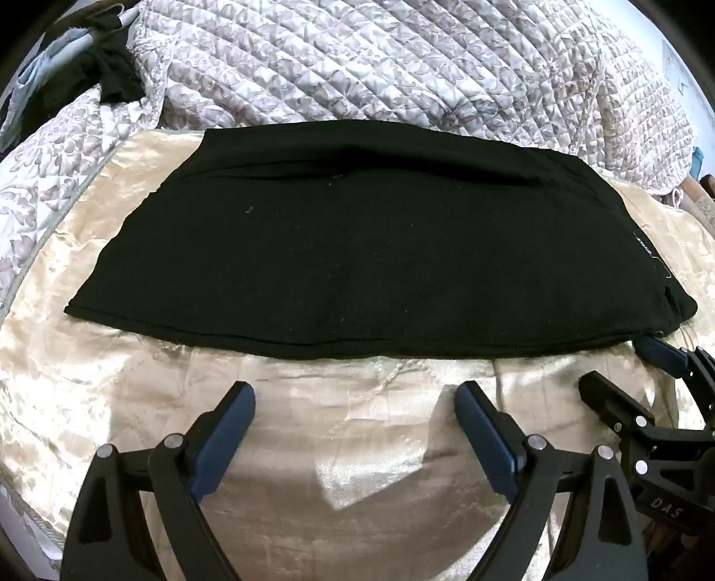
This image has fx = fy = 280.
<question>Let me know how far beyond point <376, 515> point <462, 202> sits along the viewing direction.</question>
<answer>11.7cm.</answer>
<question>Depth reading at the cream satin sheet near <340, 447>? It may not be in the frame, in which case answer "none".</question>
<answer>9.6cm.</answer>
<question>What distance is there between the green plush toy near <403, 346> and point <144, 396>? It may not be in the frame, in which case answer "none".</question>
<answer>none</answer>
